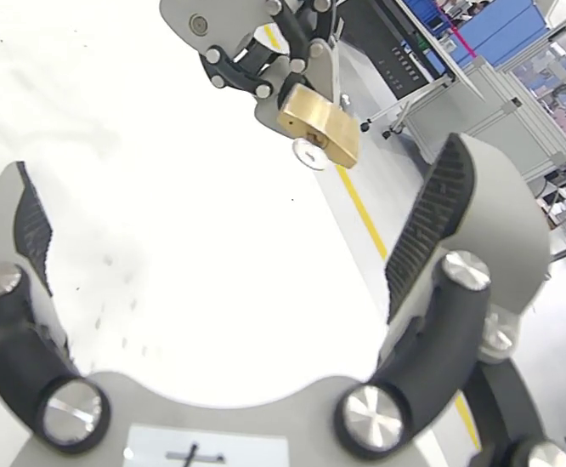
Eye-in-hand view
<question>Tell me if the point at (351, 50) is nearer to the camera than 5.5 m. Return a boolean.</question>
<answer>true</answer>
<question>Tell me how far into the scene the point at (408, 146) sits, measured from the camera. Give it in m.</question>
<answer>It's roughly 3.602 m from the lens.</answer>
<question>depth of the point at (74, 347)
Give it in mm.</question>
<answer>That's 286 mm.</answer>
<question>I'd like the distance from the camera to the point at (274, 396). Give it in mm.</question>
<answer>397 mm from the camera.</answer>
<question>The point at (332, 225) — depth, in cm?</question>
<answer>59.8 cm.</answer>
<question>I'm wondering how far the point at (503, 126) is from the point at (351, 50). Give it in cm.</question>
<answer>I'd say 169.9 cm.</answer>
